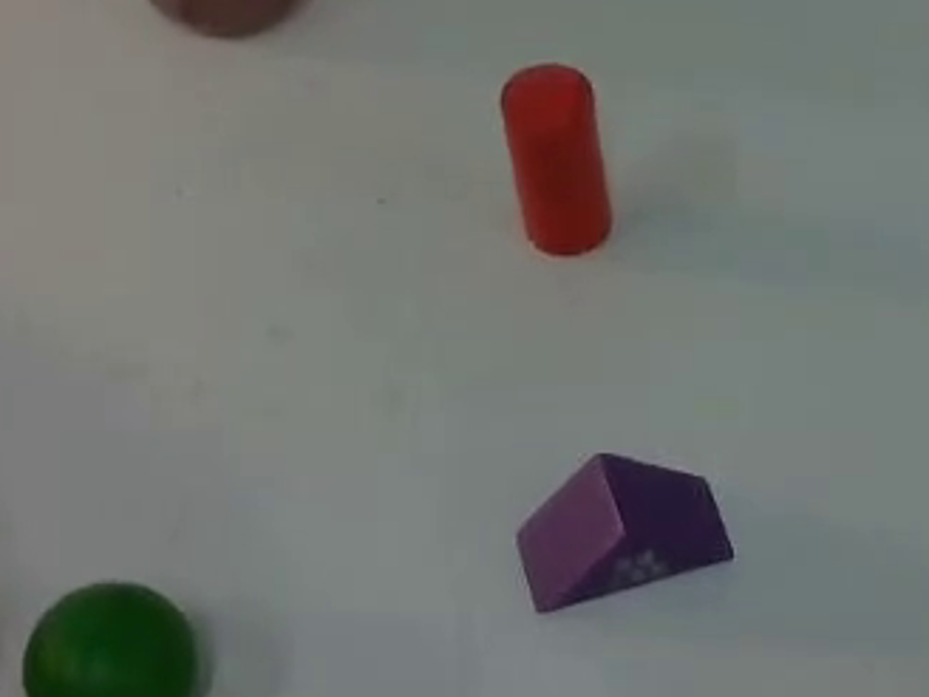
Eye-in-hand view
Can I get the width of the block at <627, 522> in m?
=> 0.039
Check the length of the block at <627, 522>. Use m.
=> 0.058
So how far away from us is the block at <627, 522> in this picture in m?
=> 0.468
